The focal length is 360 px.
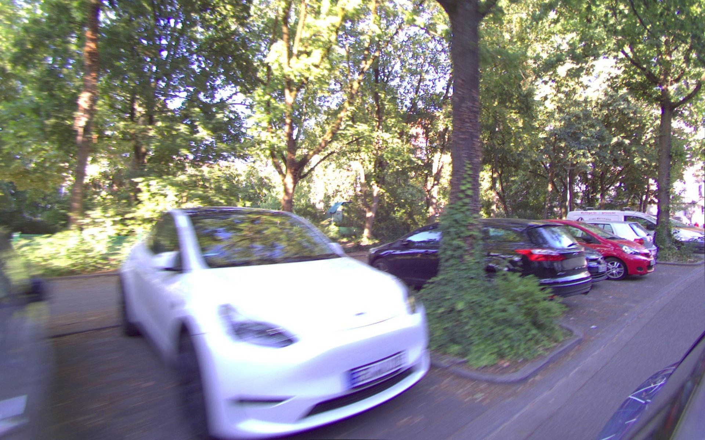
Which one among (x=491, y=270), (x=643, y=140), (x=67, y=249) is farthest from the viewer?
(x=643, y=140)

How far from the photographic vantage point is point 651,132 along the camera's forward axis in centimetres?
2345

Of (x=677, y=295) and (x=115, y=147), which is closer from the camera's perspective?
(x=677, y=295)

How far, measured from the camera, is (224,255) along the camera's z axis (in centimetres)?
526

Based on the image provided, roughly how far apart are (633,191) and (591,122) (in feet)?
59.9

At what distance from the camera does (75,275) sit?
29.0ft

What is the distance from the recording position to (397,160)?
17.4 meters

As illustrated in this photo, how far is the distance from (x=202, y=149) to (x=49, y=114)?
16.2ft

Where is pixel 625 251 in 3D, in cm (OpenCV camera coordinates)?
(675, 85, 887)

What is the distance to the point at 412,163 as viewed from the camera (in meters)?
15.4

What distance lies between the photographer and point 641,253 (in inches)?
346

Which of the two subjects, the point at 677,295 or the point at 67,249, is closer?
the point at 677,295

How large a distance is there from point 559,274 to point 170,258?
209 inches

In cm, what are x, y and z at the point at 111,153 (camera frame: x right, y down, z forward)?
(-1355, -342, 2091)

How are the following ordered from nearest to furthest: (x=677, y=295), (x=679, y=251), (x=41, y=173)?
(x=677, y=295)
(x=679, y=251)
(x=41, y=173)

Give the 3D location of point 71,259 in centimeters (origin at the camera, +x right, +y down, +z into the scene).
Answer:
(-685, 105, 902)

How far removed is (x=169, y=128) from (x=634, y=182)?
1670 inches

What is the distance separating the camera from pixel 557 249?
18.0ft

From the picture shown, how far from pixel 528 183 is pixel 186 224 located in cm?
4802

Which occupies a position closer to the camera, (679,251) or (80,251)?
(80,251)

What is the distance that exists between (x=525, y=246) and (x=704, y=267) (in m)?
9.22

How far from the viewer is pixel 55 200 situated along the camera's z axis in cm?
1131

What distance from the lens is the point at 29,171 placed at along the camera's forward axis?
22199mm
